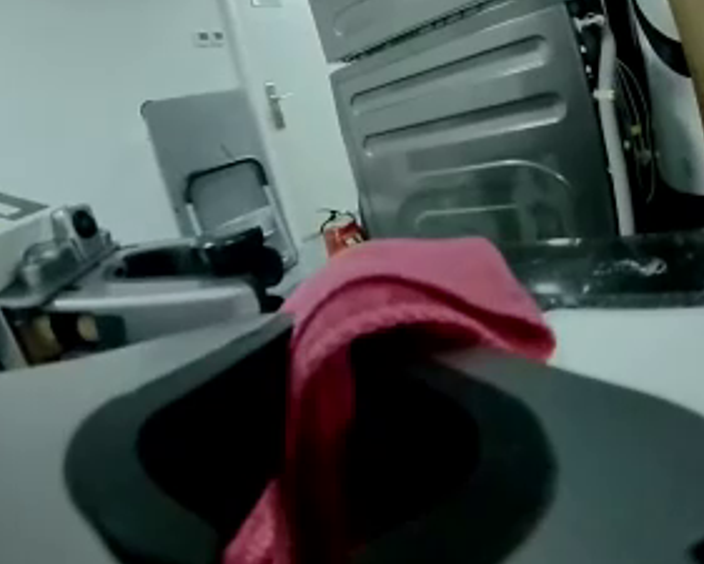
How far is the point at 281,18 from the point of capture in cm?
220.3

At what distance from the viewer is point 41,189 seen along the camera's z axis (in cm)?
140.8

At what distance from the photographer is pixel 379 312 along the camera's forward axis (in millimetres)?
93

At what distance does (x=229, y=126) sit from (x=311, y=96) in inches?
34.41

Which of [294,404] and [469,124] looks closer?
[294,404]

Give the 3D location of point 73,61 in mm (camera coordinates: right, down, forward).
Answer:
(-1401, -981, 1368)

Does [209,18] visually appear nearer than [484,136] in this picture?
No

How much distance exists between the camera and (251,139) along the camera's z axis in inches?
78.30

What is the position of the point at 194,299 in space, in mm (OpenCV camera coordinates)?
(-68, 10, 163)

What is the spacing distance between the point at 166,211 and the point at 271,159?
76.6 centimetres

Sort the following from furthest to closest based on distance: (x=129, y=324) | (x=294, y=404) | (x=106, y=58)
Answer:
(x=106, y=58) → (x=129, y=324) → (x=294, y=404)

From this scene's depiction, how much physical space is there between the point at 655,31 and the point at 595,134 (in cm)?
77.0

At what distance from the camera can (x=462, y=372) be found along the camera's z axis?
0.079 metres

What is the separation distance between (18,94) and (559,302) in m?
2.099

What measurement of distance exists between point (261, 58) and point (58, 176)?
4.812ft

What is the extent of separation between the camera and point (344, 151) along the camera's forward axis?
2.752 m

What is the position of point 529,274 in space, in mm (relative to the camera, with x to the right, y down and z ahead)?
(164, 0, 348)

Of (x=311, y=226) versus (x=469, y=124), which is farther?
(x=311, y=226)

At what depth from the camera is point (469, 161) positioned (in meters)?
0.647

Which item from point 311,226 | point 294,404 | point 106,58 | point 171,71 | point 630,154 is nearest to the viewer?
point 294,404

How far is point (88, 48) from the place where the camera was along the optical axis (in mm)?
1401

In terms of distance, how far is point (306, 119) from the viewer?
247.0 centimetres

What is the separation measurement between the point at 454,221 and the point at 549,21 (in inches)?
15.83
